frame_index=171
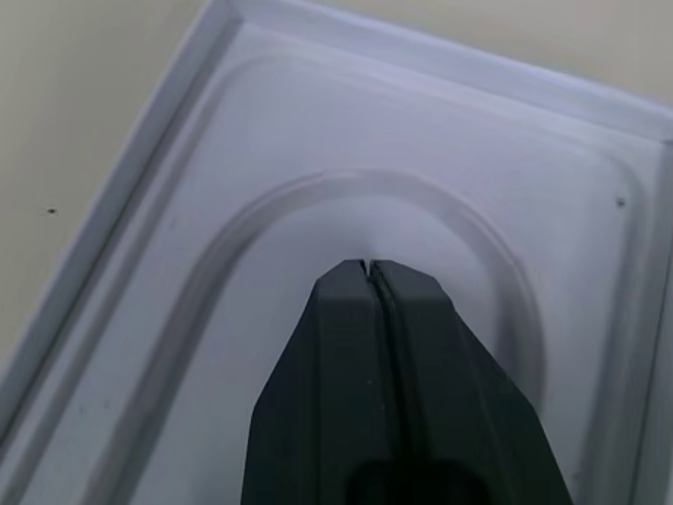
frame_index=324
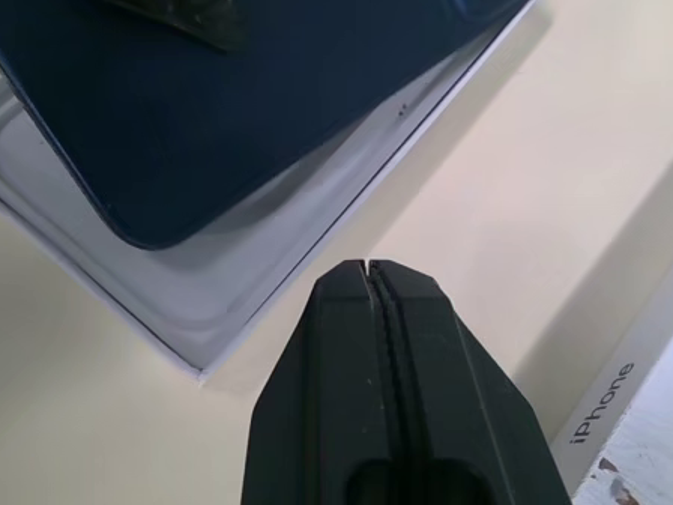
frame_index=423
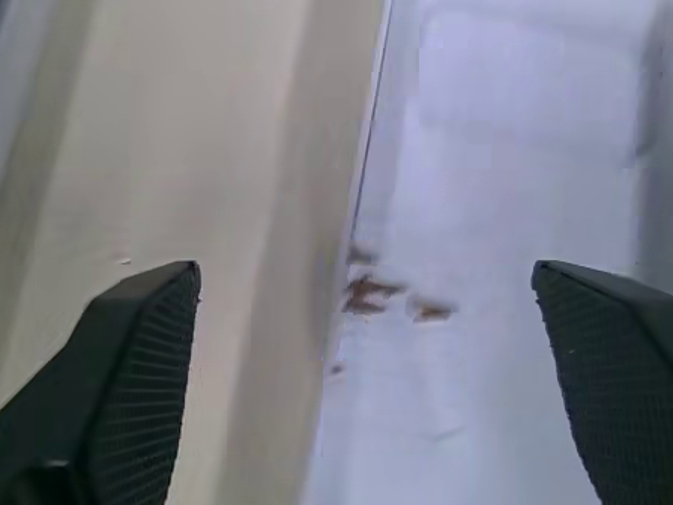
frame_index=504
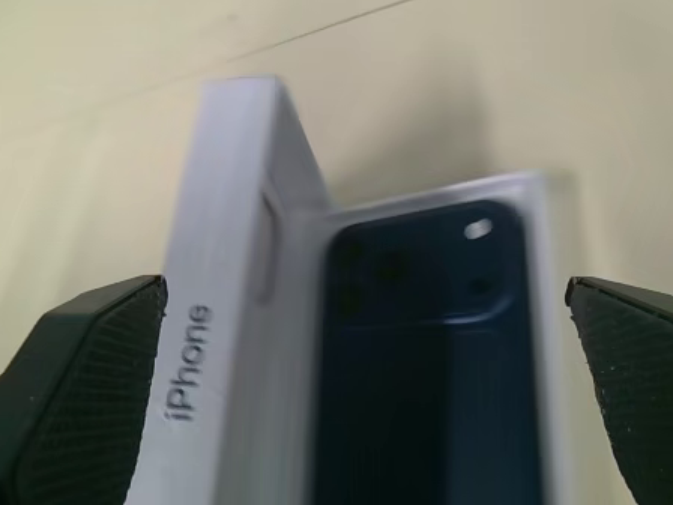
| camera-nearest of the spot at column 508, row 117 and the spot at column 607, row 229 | The spot at column 607, row 229. |
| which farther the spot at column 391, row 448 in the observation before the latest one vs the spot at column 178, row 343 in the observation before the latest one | The spot at column 391, row 448 in the observation before the latest one. |
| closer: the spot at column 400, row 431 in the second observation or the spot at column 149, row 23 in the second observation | The spot at column 400, row 431 in the second observation. |
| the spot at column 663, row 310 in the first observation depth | 0.107 metres. |
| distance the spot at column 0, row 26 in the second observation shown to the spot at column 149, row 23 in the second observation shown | 0.027 metres. |
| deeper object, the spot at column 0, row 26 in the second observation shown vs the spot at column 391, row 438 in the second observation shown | The spot at column 0, row 26 in the second observation shown. |
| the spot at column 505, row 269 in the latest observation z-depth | 0.183 metres. |
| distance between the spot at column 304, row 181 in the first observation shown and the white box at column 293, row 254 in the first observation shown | 0.015 metres. |
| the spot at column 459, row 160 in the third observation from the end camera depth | 0.178 metres. |
